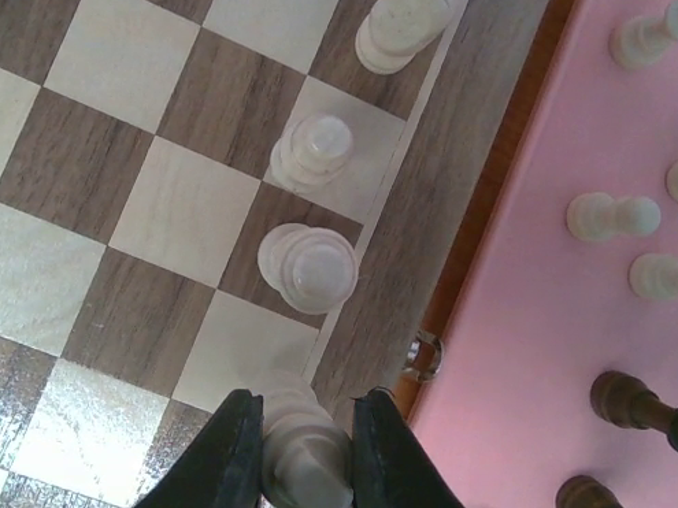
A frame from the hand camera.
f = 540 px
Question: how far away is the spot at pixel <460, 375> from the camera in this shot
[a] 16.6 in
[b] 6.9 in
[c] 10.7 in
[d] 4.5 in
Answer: [b] 6.9 in

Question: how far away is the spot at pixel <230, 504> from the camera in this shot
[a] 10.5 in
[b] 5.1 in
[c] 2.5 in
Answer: [c] 2.5 in

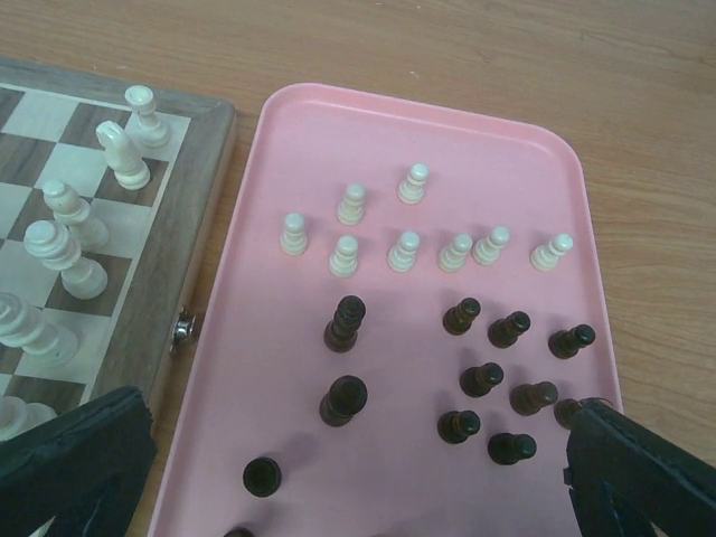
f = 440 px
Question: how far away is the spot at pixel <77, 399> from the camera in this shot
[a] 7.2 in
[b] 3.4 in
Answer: [a] 7.2 in

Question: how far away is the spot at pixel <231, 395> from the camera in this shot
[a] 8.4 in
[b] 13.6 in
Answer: [a] 8.4 in

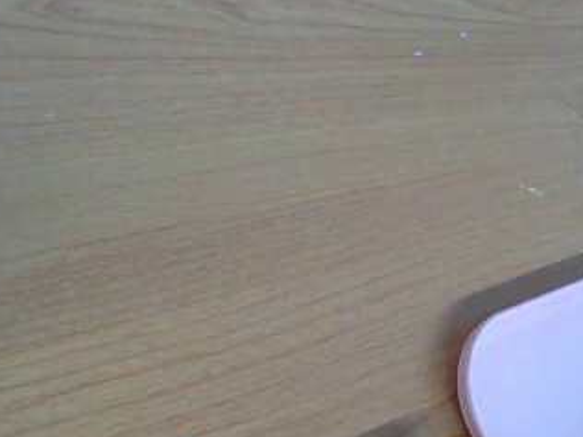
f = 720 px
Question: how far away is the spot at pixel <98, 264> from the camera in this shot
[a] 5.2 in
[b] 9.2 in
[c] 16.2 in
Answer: [b] 9.2 in

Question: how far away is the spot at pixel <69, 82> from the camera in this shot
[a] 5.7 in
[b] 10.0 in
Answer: [b] 10.0 in

